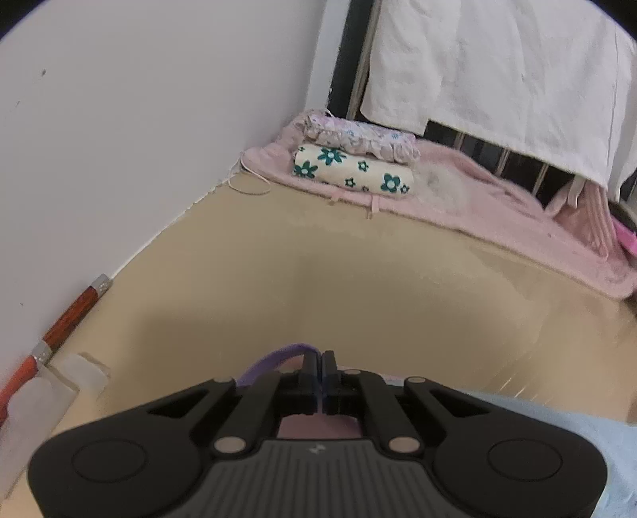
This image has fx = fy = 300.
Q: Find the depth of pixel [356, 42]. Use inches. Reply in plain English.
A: The z-distance from the camera to pixel [356, 42] is 21.5in.
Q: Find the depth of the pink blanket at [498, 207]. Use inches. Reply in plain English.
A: The z-distance from the camera to the pink blanket at [498, 207] is 19.4in.
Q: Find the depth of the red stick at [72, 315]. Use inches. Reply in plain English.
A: The z-distance from the camera to the red stick at [72, 315] is 6.1in.
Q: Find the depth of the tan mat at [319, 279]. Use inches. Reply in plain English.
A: The z-distance from the camera to the tan mat at [319, 279] is 10.1in.
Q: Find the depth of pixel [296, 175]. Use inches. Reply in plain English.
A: The z-distance from the camera to pixel [296, 175] is 15.5in.
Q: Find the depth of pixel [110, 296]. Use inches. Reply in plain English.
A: The z-distance from the camera to pixel [110, 296] is 7.5in.
